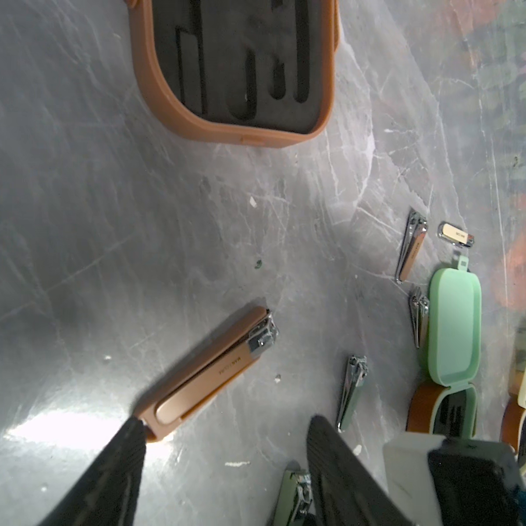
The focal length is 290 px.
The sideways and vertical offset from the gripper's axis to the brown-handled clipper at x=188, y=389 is 2.1 cm to the left and 2.6 cm down.
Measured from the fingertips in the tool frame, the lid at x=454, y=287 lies 23.6 cm to the right, 7.1 cm down and 20.3 cm forward.
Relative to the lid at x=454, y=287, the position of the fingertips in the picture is lower.
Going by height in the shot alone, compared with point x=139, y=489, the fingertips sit higher.
